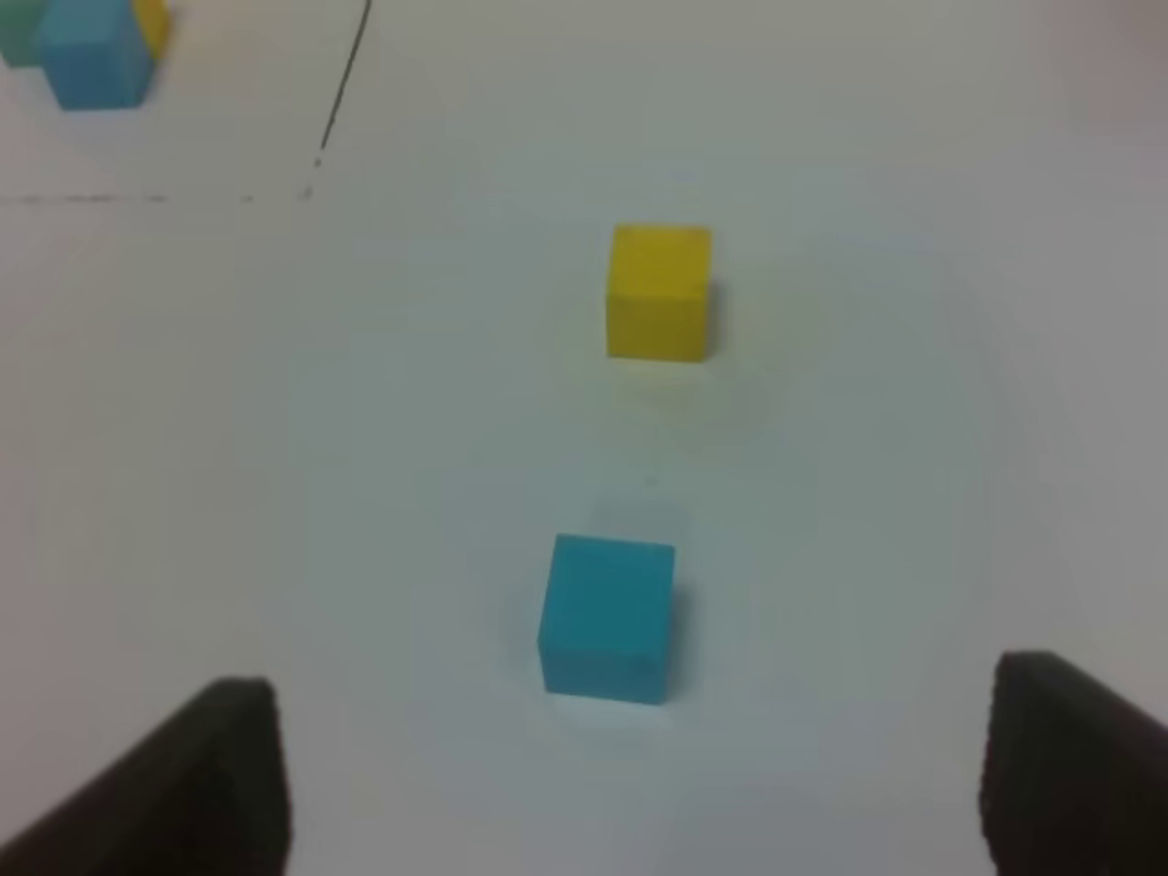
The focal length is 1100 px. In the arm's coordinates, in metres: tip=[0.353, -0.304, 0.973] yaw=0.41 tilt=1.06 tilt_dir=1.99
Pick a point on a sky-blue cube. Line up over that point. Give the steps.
Sky-blue cube: pixel (606, 615)
Going straight down, the gripper lands: below the picture
Error right in the picture ≈ -0.001 m
Error up in the picture ≈ 0.119 m
Picture right, in the arm's axes = (cos(yaw), sin(yaw)) = (cos(0.41), sin(0.41)) = (0.917, 0.399)
Picture up, in the arm's axes = (-sin(yaw), cos(yaw)) = (-0.399, 0.917)
Move = error right × picture right + error up × picture up = -0.001 × (0.917, 0.399) + 0.119 × (-0.399, 0.917) = (-0.048, 0.109) m
New position = tip + move = (0.353, -0.304) + (-0.048, 0.109) = (0.305, -0.195) m
Distance to move = √((-0.048)² + 0.109²) = 0.119 m
Lined up before moving (within 0.02 m)? 0.119 ≥ 0.02, so no
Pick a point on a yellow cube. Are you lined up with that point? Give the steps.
Yellow cube: pixel (657, 291)
Going straight down, the gripper lands: below the picture
Error right in the picture ≈ 0.023 m
Error up in the picture ≈ 0.263 m
Picture right, in the arm's axes = (cos(yaw), sin(yaw)) = (cos(0.41), sin(0.41)) = (0.917, 0.399)
Picture up, in the arm's axes = (-sin(yaw), cos(yaw)) = (-0.399, 0.917)
Move = error right × picture right + error up × picture up = 0.023 × (0.917, 0.399) + 0.263 × (-0.399, 0.917) = (-0.084, 0.250) m
New position = tip + move = (0.353, -0.304) + (-0.084, 0.250) = (0.269, -0.054) m
Distance to move = √((-0.084)² + 0.250²) = 0.264 m
Lined up (within 0.02 m)? 0.264 ≥ 0.02, so no
